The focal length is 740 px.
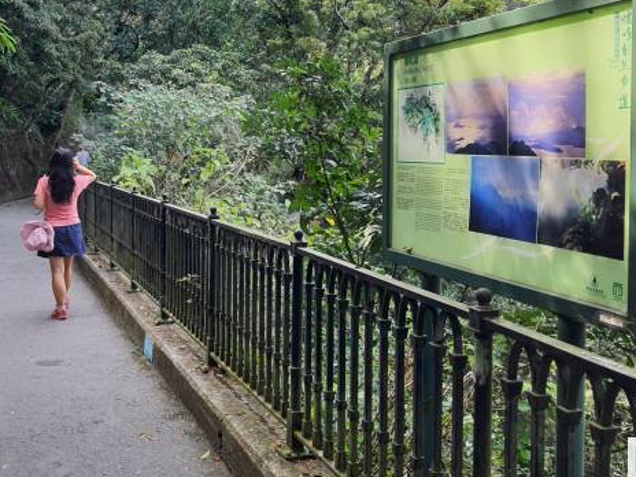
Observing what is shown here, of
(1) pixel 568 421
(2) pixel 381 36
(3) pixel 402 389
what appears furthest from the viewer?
(2) pixel 381 36

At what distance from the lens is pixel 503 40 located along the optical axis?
291 centimetres

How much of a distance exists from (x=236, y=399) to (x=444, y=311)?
243 centimetres

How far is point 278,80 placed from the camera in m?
20.5

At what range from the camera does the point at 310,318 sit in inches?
147

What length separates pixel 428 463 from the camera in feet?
9.36

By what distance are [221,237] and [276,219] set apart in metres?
4.63

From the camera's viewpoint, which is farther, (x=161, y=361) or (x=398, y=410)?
(x=161, y=361)

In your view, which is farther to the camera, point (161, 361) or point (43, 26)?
point (43, 26)

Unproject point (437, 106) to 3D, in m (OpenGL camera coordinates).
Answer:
(0.53, 0.59, -3.34)

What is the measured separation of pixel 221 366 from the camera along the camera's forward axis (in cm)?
521

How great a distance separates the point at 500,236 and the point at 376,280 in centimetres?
51

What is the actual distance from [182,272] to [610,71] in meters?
4.28

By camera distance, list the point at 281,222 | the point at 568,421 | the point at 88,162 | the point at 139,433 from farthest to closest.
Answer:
1. the point at 88,162
2. the point at 281,222
3. the point at 139,433
4. the point at 568,421

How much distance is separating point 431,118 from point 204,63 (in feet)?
58.6

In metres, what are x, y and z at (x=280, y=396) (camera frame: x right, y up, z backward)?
(-0.22, -0.88, -4.23)

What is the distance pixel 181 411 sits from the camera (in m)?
5.20

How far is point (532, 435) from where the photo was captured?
2303mm

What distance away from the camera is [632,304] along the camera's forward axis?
2320 mm

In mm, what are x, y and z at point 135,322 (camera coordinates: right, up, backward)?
(-1721, -794, -6861)

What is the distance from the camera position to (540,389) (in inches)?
88.2

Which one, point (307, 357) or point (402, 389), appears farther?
point (307, 357)

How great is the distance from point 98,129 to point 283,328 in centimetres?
1954
